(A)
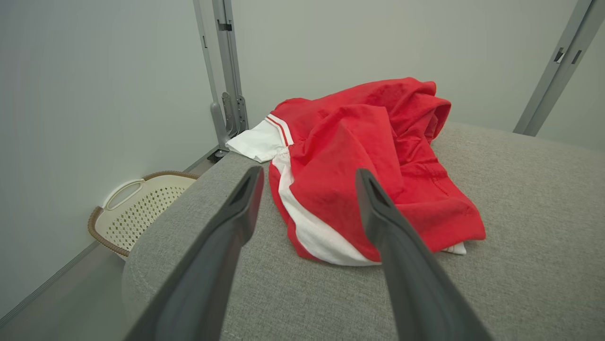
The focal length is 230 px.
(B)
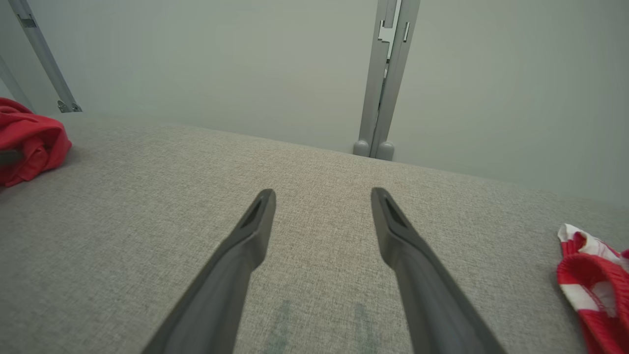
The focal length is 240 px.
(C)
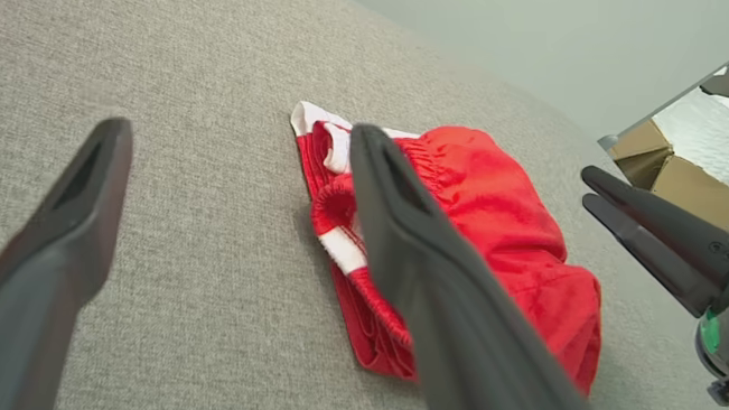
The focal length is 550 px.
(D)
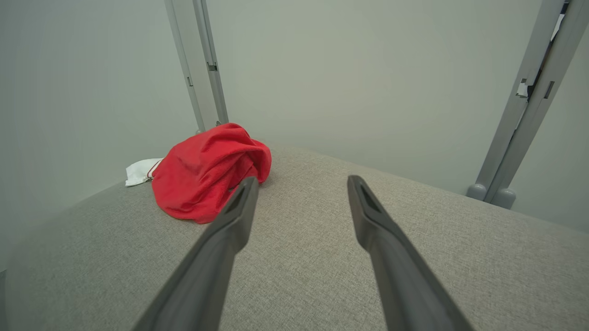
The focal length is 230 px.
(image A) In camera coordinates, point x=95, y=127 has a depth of 0.443 m.
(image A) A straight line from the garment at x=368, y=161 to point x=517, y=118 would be 0.722 m long.
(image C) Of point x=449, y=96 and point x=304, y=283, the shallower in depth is point x=304, y=283.
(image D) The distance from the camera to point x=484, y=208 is 0.293 m.
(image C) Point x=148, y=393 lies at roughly 0.173 m from the camera.
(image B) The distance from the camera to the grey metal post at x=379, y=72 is 0.484 m.
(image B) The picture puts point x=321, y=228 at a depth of 0.194 m.
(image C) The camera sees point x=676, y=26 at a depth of 0.997 m.
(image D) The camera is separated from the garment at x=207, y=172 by 0.286 m.
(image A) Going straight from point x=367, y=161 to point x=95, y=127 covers 0.536 m.
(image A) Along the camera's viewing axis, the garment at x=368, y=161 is 0.186 m out.
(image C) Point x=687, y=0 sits 0.952 m from the camera.
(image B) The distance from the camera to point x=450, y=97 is 0.476 m.
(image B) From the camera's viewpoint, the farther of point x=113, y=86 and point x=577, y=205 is point x=113, y=86.
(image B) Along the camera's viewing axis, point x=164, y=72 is 0.574 m out.
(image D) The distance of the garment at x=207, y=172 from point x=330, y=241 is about 0.171 m.
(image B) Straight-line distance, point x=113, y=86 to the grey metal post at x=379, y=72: 0.684 m.
